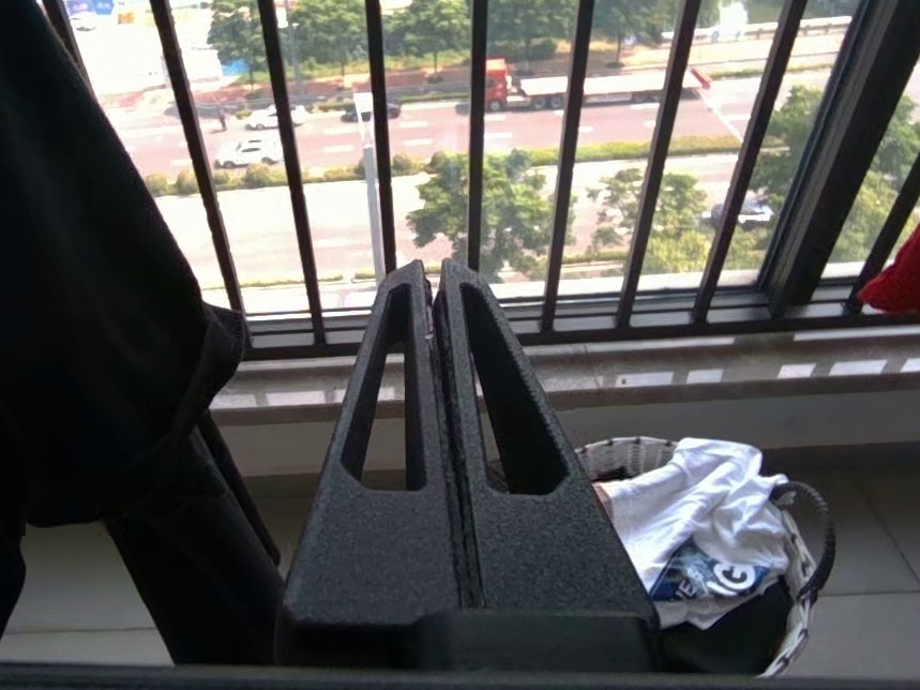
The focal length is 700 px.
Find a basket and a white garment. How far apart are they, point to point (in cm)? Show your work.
Basket: at (637, 455), depth ≈ 101.9 cm
White garment: at (694, 514), depth ≈ 91.2 cm
Offset in the image plane ≈ 6.6 cm
Depth offset = 101.9 − 91.2 = 10.7 cm
Total distance = √(offset in the image plane² + depth offset²) = √(6.6² + 10.7²) = 12.6 cm
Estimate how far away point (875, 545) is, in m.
1.20
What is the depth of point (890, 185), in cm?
108.2
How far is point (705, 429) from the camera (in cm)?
123.6
